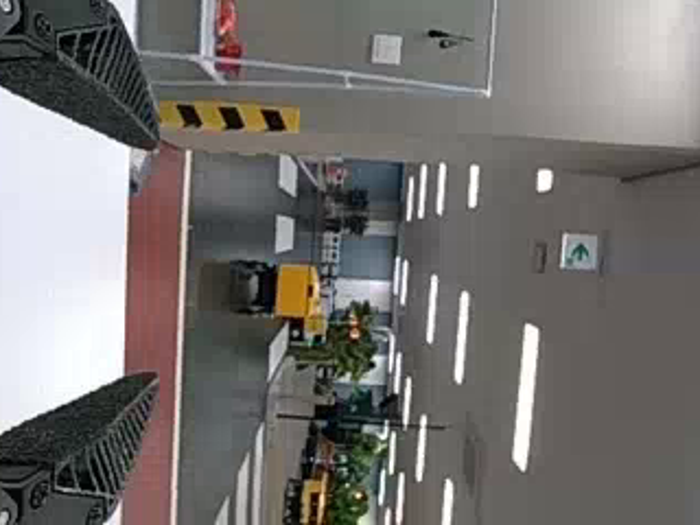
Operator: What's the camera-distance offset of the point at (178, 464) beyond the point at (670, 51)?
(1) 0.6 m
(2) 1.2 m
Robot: 2
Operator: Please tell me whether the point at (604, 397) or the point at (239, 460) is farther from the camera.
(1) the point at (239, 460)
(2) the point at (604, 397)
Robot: 1
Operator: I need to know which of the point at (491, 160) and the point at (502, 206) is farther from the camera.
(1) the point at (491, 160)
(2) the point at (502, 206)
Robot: 2
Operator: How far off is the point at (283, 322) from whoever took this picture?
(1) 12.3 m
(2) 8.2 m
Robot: 2
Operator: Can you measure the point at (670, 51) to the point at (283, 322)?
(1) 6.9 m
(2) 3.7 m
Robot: 1
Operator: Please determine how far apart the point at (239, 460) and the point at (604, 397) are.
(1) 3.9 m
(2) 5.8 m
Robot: 1
